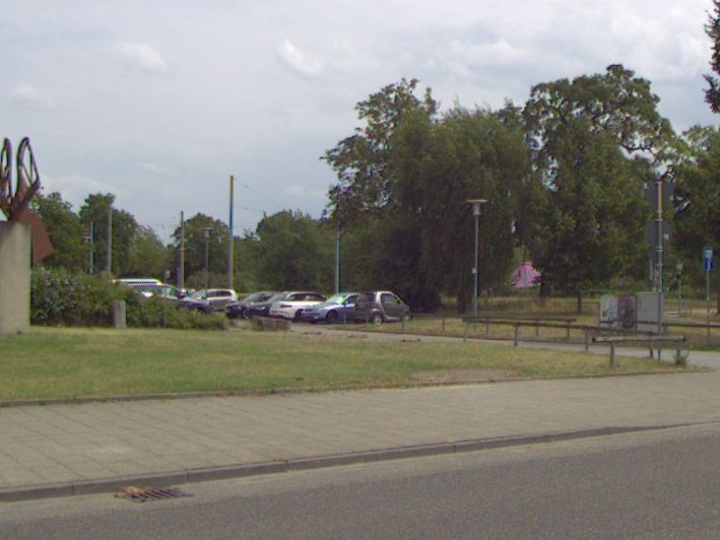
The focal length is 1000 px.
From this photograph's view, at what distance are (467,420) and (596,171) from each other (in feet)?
131

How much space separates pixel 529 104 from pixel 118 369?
46024mm

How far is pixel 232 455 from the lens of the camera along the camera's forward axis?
9.16 meters

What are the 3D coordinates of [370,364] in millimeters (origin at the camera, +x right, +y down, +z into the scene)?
(173, 1473, 16133)

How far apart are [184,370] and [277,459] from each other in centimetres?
542

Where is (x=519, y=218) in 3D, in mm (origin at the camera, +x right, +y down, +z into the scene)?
(8519, -2595, 53300)

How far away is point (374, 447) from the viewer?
972 cm

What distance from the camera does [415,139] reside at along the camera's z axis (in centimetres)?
5253

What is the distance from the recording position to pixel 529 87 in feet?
186

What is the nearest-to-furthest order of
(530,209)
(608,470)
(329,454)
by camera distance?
(608,470)
(329,454)
(530,209)

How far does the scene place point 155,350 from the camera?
17978 mm

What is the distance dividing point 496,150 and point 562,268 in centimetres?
664

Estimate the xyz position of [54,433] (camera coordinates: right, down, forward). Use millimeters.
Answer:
(-3040, 1573, 9965)

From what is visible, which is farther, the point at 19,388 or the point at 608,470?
the point at 19,388

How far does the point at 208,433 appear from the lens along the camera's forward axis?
10047 mm

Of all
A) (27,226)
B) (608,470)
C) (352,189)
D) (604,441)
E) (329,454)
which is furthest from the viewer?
(352,189)

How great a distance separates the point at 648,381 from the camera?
1616cm

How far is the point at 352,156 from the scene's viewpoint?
61501 millimetres

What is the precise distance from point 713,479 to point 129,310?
25.7 metres

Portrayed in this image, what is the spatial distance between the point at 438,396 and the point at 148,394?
379 cm

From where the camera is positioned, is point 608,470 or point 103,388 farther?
point 103,388

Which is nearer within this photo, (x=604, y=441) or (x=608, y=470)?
(x=608, y=470)

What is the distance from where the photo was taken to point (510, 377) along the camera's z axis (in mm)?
16235
